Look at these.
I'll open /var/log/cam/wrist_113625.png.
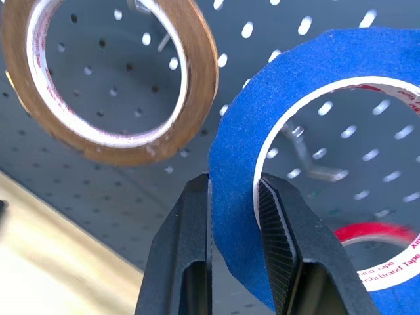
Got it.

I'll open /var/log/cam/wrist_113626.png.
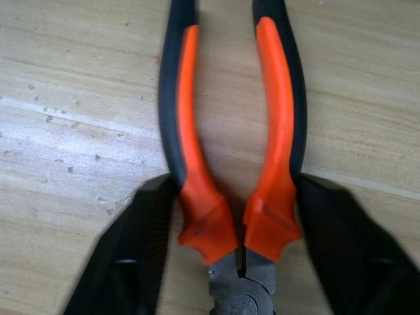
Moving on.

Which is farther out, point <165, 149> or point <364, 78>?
point <364, 78>
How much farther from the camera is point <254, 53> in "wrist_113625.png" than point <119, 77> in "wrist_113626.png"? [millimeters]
41 mm
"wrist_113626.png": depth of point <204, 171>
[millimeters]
around 90 mm
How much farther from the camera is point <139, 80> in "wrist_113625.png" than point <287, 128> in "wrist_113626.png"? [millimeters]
83 mm
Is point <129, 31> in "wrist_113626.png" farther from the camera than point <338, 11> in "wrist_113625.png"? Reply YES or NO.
NO
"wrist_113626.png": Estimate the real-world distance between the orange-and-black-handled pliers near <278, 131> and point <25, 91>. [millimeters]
around 106 mm
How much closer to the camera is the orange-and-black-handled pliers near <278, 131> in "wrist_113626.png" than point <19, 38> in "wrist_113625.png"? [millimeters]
27 mm
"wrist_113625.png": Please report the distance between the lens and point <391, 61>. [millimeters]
around 89 mm
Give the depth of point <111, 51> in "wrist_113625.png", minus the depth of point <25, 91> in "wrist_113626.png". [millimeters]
62 mm
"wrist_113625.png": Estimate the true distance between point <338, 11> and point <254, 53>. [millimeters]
around 47 mm
